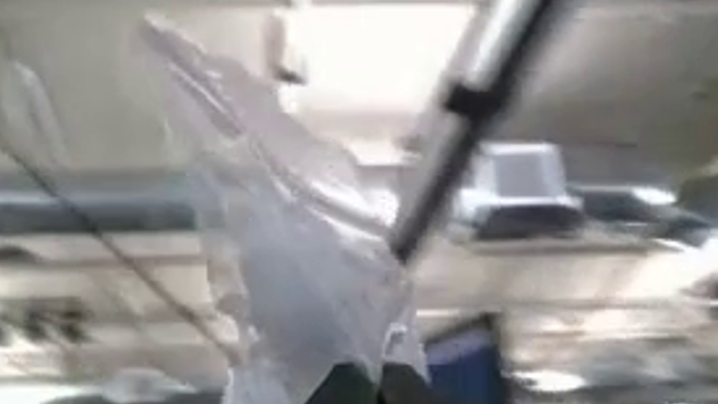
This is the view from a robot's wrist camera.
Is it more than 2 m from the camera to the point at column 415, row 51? yes
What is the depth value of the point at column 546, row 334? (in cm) 571.2
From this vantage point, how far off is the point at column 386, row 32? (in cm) 340.9
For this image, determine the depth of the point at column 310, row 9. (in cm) 322.3
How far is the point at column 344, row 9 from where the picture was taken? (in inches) 128.1
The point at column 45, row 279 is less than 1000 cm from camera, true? yes
